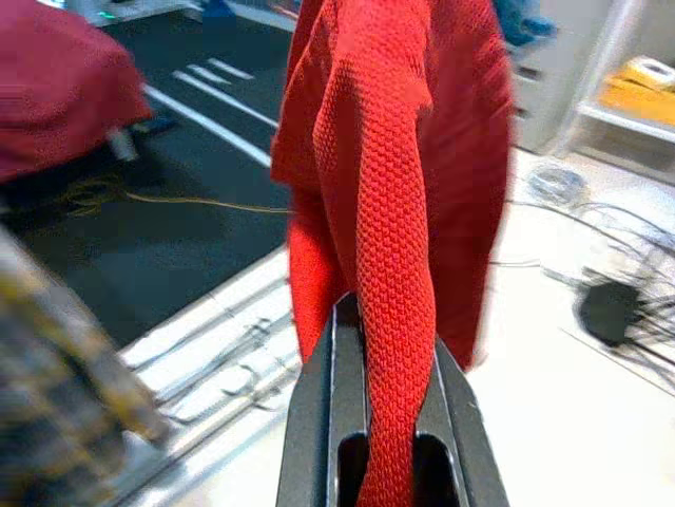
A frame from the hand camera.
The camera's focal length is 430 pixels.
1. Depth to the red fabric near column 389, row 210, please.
Approx. 72 millimetres.
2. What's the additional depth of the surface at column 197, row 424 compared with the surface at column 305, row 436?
Approx. 899 millimetres.
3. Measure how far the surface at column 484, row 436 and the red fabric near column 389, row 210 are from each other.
Approx. 38 millimetres.
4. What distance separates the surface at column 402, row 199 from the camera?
Approx. 72 millimetres.
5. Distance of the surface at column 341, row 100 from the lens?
Approx. 81 millimetres.
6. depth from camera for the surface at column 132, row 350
Approx. 1126 millimetres.
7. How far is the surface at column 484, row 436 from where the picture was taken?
Approx. 66 millimetres.
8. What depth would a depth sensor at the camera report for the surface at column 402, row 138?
Approx. 74 millimetres.
